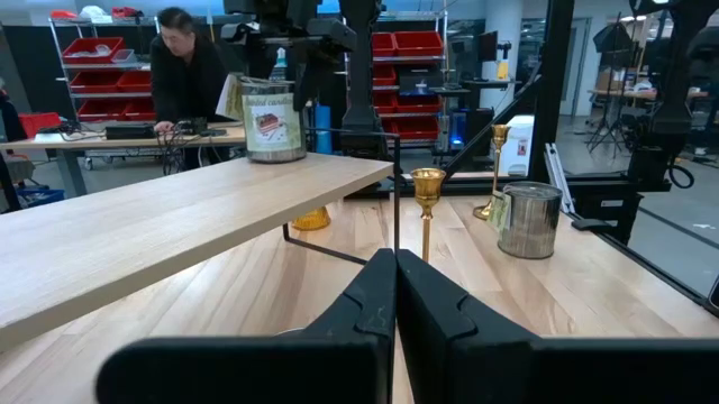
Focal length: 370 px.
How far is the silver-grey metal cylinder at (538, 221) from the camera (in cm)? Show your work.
Physical size ~ 6.5 cm
Edges: (508, 218), (557, 223)
Size in the image = sqrt((557 - 508)**2 + (223 - 218)**2) = 49 px
Distance = focal length * physical size / size in the image = 370 * 6.5 / 49 = 49.1 cm
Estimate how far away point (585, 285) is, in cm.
43.8
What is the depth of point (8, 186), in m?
2.368
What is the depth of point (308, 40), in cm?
39.4
